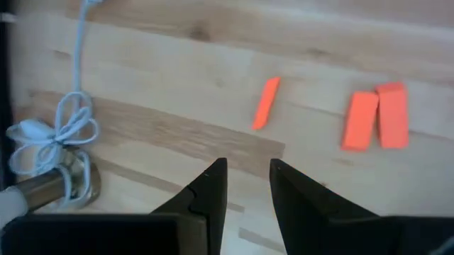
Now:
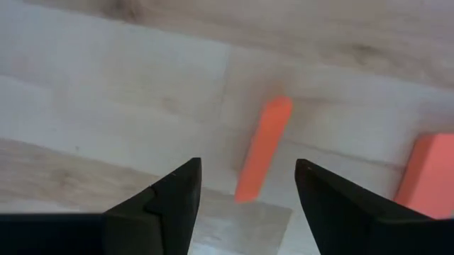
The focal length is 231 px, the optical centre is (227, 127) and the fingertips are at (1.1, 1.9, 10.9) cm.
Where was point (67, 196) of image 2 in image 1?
[156, 137]
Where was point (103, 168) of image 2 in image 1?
[180, 119]
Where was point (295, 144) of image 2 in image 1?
[284, 103]
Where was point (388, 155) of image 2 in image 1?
[334, 108]
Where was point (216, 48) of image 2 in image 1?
[245, 52]
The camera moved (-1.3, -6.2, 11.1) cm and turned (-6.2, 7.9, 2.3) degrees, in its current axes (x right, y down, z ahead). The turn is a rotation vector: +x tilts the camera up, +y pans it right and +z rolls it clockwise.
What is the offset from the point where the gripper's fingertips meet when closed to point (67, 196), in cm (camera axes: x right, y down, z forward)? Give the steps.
Match in image 1: (156, 137)
Lens distortion: small
With the camera's turn undone = (156, 137) rotated by (6.2, -7.9, -2.3) degrees = (119, 115)
Shift in y = 115 - 196 = -81 px
Pixels from centre = 115 - 127 = -12 px
Depth = (focal length × move down - pixels from centre × move ahead) / shift = (231 × (-6.2) - (-12) × 11.1) / (-81) = (-1432.2 - (-133.2)) / (-81) = -1299 / (-81) = 16.0 cm
Right of the camera = (x - centre x) × depth / focal length = (67 - 227) × 16.0 / 231 = -11.1 cm
Down from the camera = (y - centre y) × depth / focal length = (196 - 127) × 16.0 / 231 = 4.8 cm
Offset = (right, down, depth) - fingertips = (-11.1, 4.8, 16.0) - (1.1, 1.9, 10.9) = (-12.2, 2.9, 5.1) cm
Is that point where the fingertips would close? no
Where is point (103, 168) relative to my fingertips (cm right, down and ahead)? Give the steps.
Match in image 1: (180, 119)
Lens distortion: small
With the camera's turn undone = (180, 119) rotated by (6.2, -7.9, -2.3) degrees = (144, 96)
Shift in y = 96 - 168 = -72 px
Pixels from centre = 96 - 127 = -31 px
Depth = (focal length × move down - pixels from centre × move ahead) / shift = (231 × (-6.2) - (-31) × 11.1) / (-72) = (-1432.2 - (-344.1)) / (-72) = -1088.1 / (-72) = 15.1 cm
Right of the camera = (x - centre x) × depth / focal length = (103 - 227) × 15.1 / 231 = -8.1 cm
Down from the camera = (y - centre y) × depth / focal length = (168 - 127) × 15.1 / 231 = 2.7 cm
Offset = (right, down, depth) - fingertips = (-8.1, 2.7, 15.1) - (1.1, 1.9, 10.9) = (-9.2, 0.8, 4.2) cm
Is that point where the fingertips would close? no
